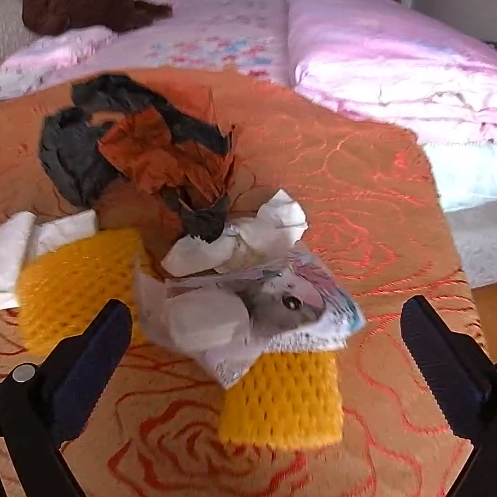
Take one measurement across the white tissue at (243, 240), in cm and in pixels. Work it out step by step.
True span ~ 8.1 cm
Endpoints: (172, 275), (303, 211)
Span in pixels = sqrt((303 - 172)**2 + (275 - 211)**2) = 146 px
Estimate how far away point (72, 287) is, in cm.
14.0
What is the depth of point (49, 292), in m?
0.136
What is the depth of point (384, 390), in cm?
13.5
